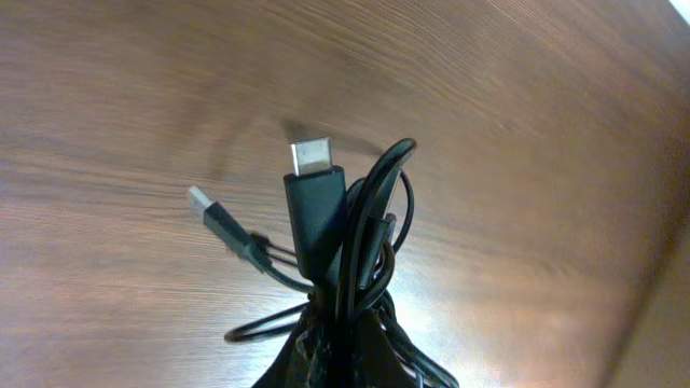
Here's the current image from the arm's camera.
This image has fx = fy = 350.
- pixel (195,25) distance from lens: 9.8 inches
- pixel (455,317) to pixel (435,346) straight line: 1.9 inches
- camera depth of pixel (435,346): 18.4 inches
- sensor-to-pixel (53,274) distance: 9.9 inches
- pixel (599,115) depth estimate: 19.5 inches
